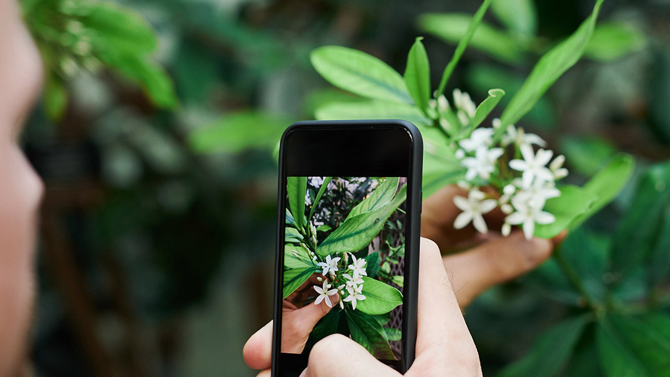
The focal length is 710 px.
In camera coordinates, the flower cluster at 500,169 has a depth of 37.0 cm.
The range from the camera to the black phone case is 30.3 cm.
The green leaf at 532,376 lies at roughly 42.7 cm from the camera.
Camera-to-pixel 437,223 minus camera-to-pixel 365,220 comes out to 8.7 cm.
